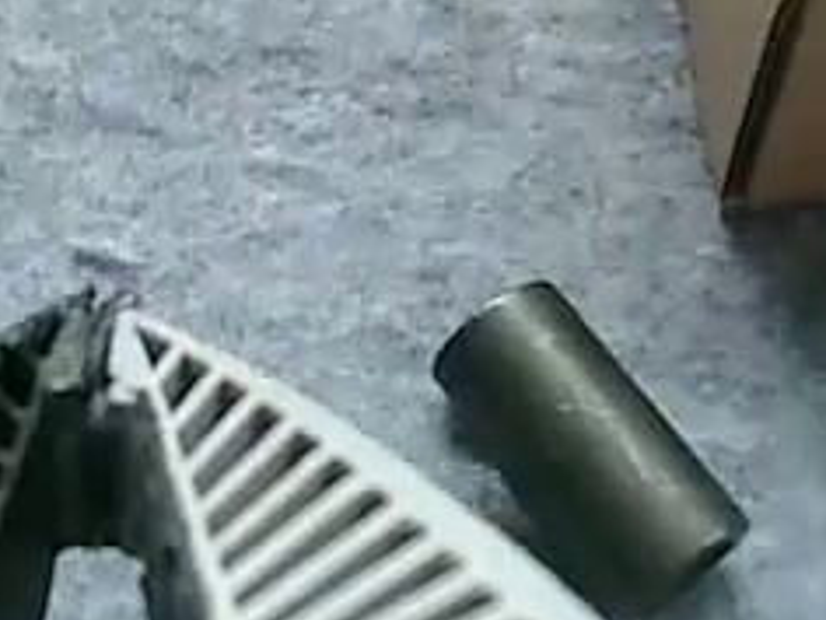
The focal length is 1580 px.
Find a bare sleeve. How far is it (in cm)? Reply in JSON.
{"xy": [589, 443], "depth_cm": 16.8}
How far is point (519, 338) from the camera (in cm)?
17.5
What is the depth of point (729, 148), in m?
0.186
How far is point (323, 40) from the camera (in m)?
0.218
